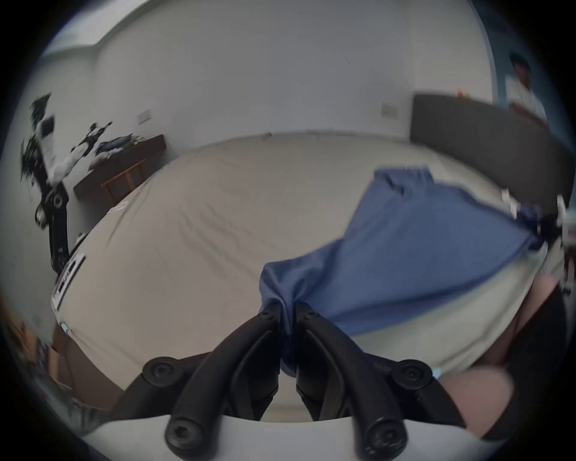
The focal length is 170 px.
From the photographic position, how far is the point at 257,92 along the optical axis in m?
0.983

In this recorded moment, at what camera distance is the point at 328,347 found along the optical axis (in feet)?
0.206

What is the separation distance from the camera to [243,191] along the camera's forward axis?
38.2cm

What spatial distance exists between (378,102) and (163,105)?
180.4 cm

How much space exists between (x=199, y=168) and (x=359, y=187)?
0.615m

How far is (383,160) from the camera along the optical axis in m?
0.527

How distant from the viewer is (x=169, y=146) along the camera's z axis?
1.171 metres

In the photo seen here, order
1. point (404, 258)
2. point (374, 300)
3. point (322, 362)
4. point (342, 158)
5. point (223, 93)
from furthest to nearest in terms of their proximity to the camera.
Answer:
1. point (223, 93)
2. point (342, 158)
3. point (404, 258)
4. point (374, 300)
5. point (322, 362)

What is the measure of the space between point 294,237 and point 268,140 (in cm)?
90.4

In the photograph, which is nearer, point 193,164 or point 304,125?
point 193,164

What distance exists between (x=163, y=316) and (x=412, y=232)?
0.356 meters

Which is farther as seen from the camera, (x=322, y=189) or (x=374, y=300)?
(x=322, y=189)

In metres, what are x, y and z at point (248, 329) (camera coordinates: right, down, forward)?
(-0.020, 0.049, 0.075)

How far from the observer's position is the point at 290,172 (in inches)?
17.96

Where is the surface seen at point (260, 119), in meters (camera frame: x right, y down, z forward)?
(-0.213, -0.864, 1.120)

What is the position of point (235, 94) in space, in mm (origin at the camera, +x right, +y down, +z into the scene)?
(-401, -1033, 975)

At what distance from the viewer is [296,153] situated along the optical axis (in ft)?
2.034

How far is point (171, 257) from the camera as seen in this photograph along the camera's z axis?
0.234 metres

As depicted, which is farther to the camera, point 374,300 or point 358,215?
point 358,215

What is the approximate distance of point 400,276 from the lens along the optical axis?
169 millimetres

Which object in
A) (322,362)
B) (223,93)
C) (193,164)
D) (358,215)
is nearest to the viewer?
(322,362)

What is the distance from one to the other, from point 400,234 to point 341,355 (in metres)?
0.211

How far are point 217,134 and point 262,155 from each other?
0.850 meters
